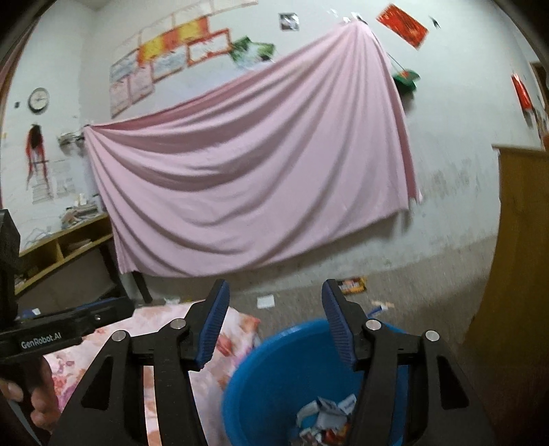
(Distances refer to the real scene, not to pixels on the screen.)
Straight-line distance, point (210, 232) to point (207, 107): 637 mm.
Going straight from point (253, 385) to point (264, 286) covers 974 mm.
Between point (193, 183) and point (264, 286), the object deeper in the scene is point (264, 286).
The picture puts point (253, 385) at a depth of 241 mm.
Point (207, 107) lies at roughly 894 mm from the camera.
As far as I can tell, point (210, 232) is 1043 mm from the camera.
